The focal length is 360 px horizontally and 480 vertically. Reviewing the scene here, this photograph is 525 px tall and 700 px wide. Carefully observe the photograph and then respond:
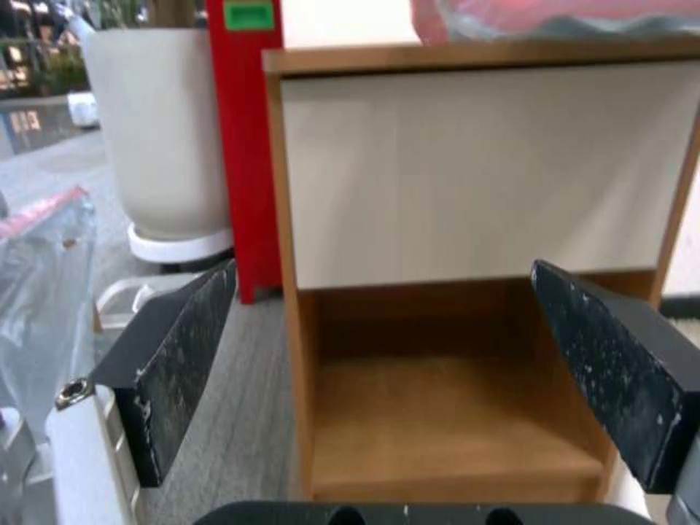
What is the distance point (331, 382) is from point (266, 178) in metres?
0.42

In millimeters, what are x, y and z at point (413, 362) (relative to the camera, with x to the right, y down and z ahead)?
(108, 127, 605)

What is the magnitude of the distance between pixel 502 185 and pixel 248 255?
0.69m

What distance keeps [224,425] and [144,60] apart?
63.6 cm

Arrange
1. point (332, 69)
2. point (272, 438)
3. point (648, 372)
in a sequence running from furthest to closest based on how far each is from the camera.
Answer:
point (272, 438)
point (332, 69)
point (648, 372)

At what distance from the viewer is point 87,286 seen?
479 mm

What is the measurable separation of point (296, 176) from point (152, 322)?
9.13 inches

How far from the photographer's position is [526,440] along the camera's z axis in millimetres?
474

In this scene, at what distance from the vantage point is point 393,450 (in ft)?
1.54

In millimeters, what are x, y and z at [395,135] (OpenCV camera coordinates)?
(38, -80, 300)

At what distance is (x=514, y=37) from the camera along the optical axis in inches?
10.50

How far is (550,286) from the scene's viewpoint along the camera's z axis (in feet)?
0.36

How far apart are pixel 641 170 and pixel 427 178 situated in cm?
19.3

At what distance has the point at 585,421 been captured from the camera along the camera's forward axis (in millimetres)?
474

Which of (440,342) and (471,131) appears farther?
(440,342)

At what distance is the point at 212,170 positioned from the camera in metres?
0.93

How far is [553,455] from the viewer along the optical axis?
0.46 m

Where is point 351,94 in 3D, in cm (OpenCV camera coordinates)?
(0.1, -10.1, 28.6)

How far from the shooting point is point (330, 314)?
2.312 feet

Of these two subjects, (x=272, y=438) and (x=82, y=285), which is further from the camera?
(x=272, y=438)

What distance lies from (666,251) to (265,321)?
72.4 centimetres

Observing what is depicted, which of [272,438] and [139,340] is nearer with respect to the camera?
[139,340]

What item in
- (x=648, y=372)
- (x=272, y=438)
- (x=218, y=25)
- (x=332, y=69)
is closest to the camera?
(x=648, y=372)
